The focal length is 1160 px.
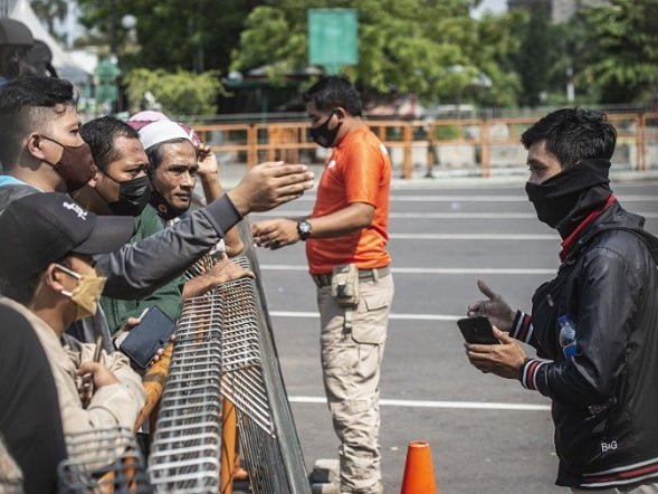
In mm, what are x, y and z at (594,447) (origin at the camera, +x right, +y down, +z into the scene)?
(842, 635, 3692)

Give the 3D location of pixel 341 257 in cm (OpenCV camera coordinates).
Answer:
(7, 6, 628)

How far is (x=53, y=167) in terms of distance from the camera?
4.12 metres

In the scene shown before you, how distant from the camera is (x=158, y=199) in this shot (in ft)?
16.4

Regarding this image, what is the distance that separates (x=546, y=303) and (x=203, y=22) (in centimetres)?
3979

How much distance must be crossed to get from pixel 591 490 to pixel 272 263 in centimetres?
1109

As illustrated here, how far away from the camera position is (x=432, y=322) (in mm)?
10804

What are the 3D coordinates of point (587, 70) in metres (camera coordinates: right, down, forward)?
(9.69, -6.61, 43.76)

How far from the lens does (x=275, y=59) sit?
38.8 m

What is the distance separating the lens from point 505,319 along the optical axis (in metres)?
4.40

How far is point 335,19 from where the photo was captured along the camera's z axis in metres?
30.1

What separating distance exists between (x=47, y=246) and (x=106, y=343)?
0.71m

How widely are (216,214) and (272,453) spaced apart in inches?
32.4

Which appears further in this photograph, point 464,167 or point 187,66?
point 187,66

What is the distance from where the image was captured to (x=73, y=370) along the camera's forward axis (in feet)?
9.55

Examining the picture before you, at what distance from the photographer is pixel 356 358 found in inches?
243

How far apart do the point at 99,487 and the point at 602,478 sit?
1.88 metres

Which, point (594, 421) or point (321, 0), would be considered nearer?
point (594, 421)

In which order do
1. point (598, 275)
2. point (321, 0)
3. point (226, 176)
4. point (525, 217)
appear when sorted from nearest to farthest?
point (598, 275)
point (525, 217)
point (226, 176)
point (321, 0)

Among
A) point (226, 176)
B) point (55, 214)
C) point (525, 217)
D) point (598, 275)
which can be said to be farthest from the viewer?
point (226, 176)

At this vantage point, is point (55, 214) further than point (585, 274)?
No

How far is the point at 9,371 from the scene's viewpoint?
2.36 m

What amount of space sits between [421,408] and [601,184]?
4345 mm
